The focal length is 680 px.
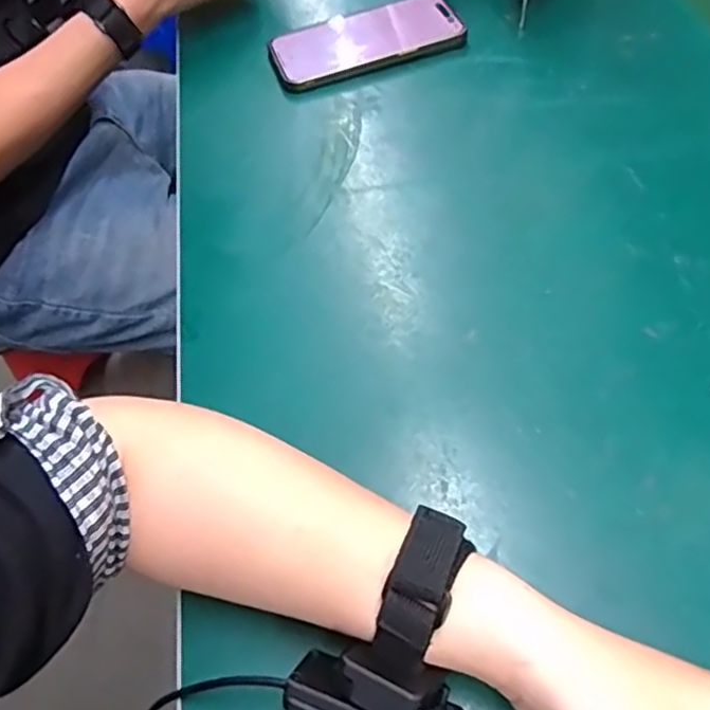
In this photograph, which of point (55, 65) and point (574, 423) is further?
point (55, 65)

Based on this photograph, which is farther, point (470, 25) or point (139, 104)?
point (139, 104)

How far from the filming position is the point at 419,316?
1.374ft

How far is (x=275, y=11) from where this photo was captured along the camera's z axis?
660 mm

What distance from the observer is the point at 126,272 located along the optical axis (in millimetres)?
678

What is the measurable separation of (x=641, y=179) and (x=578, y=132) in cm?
6.3

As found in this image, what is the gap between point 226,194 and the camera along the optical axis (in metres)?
0.50

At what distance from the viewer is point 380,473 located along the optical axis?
370 millimetres

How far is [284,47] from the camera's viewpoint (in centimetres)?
58.5

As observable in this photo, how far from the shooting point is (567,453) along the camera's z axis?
357 mm

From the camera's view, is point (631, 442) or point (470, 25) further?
point (470, 25)

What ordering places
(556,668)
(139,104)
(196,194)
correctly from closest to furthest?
(556,668)
(196,194)
(139,104)

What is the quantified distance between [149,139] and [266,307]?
45.8cm

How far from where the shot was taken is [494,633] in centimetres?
25.7

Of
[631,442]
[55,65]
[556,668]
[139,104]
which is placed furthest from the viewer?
[139,104]

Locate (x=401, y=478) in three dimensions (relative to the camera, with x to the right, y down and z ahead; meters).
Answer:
(0.025, 0.066, 0.364)

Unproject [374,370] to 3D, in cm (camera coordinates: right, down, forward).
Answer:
(1.1, 0.9, 40.3)

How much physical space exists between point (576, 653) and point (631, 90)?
438mm

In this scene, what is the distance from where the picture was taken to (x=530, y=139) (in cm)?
50.1

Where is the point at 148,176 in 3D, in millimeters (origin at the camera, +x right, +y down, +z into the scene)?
(-237, -205, 774)

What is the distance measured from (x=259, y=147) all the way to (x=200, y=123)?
0.206ft

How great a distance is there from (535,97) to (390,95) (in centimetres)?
11.3
